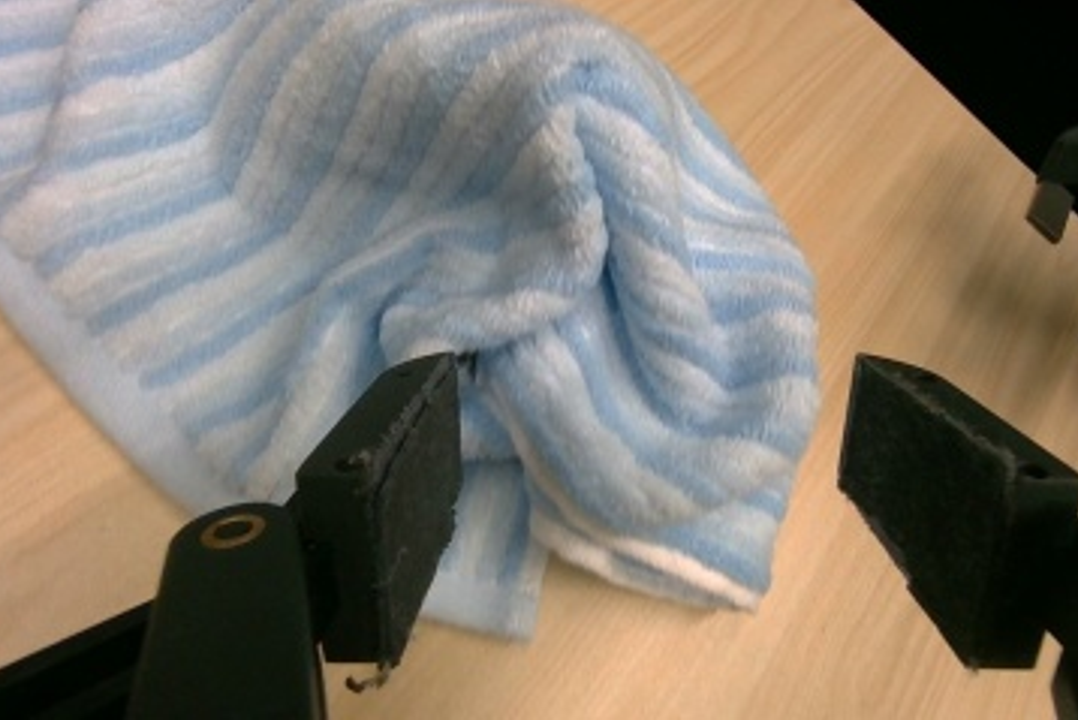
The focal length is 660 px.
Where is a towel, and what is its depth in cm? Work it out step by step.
Location: (411, 194)
Edges: (7, 317), (814, 317)
Span in pixels = 814 - 7 = 807 px
Actual span ≈ 20.2 cm
Depth = focal length · actual span / span in pixels = 660 · 20.2 / 807 = 16.5 cm
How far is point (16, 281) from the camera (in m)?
0.16
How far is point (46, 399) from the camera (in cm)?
15.6
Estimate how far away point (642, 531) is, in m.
0.16
